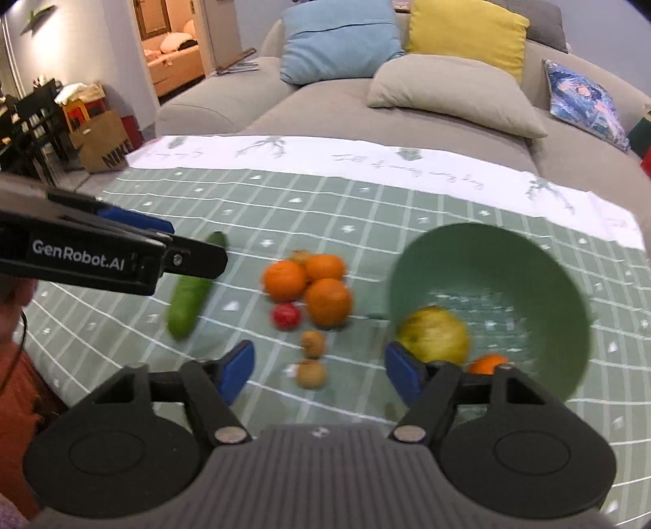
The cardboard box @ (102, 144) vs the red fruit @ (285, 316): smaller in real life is the red fruit.
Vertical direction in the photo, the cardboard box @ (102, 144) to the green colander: down.
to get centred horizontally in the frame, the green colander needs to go left.
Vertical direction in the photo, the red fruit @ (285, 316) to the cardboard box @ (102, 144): up.
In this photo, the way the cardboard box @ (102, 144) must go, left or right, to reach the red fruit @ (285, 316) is right.
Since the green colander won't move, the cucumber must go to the right in the image to meet it.
